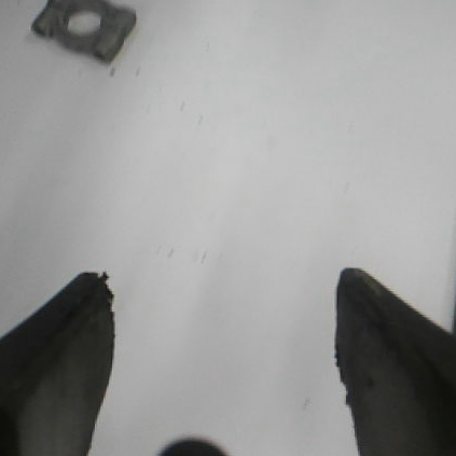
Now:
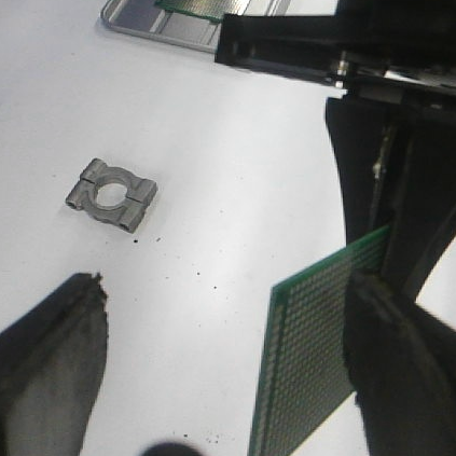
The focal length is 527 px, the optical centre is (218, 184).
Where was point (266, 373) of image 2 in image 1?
moved
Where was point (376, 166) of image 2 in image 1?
out of view
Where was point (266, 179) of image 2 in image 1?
[258, 13]
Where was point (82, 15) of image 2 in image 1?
out of view
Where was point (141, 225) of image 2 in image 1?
[119, 55]
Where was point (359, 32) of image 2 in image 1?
out of view
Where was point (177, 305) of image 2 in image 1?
[158, 138]
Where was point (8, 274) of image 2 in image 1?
out of view
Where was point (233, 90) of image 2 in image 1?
out of view
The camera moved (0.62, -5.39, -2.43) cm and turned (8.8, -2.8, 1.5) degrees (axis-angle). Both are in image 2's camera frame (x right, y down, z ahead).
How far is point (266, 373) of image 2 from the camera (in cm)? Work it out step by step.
Match in image 1: it moved, so can't triangulate
Estimated depth ≈ 12.4 cm
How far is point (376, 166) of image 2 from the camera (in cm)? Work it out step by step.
Match in image 1: out of view, so can't triangulate
Estimated depth ≈ 15.6 cm
